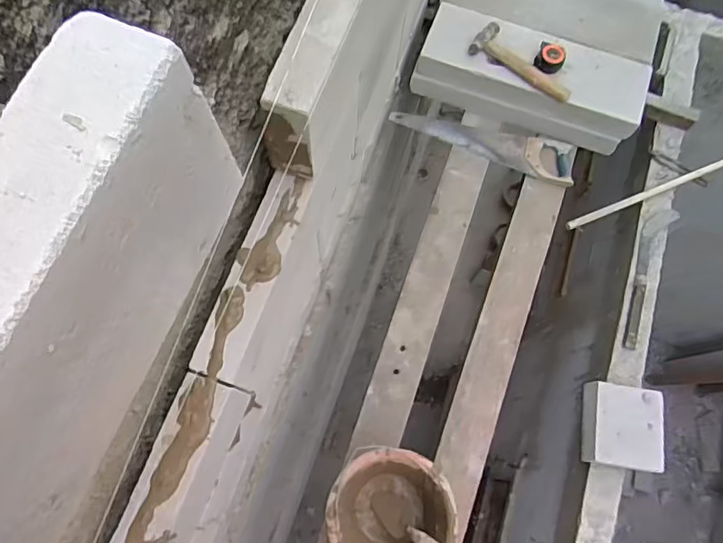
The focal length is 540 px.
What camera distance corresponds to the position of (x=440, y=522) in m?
1.11

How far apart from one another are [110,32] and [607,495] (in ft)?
4.96

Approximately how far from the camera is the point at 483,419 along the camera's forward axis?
131.5 centimetres

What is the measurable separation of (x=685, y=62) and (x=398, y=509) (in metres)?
1.66

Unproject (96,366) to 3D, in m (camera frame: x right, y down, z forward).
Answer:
(-0.186, 0.067, 0.378)

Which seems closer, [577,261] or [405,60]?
[405,60]

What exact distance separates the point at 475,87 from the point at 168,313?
128.2 centimetres

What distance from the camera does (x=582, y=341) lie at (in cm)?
181.3

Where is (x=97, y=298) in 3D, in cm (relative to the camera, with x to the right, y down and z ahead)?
(-17.1, 1.7, 34.8)

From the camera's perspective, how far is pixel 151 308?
1.409ft

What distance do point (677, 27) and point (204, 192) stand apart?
196.2 centimetres

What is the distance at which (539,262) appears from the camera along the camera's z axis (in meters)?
1.42

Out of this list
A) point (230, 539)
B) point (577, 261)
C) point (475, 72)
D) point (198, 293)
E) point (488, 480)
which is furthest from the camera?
point (488, 480)

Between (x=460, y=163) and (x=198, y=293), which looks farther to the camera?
(x=460, y=163)

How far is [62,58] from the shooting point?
0.33 meters

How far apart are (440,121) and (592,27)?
0.49 meters

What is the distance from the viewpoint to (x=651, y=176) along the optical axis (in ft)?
5.47

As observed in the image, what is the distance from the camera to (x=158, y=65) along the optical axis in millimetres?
324

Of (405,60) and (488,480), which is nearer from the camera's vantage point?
(405,60)

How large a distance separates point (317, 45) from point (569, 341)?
1.54m

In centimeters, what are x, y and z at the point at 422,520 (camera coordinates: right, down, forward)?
(13.3, 53.9, 116.5)

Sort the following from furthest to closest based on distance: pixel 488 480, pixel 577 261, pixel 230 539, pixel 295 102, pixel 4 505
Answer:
pixel 488 480
pixel 577 261
pixel 230 539
pixel 295 102
pixel 4 505

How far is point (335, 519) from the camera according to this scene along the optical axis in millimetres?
1070
